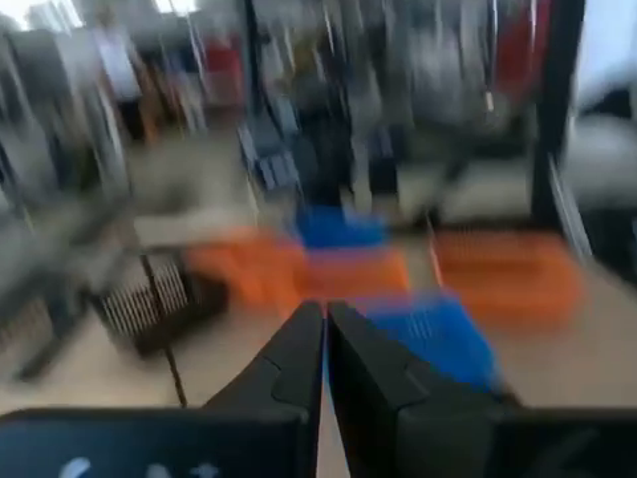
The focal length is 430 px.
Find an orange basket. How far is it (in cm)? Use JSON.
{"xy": [510, 271], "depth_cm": 50.4}
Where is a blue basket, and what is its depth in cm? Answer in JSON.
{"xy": [329, 231], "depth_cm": 62.6}
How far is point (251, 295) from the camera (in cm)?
55.1
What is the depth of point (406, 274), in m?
0.525
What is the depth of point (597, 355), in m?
0.383
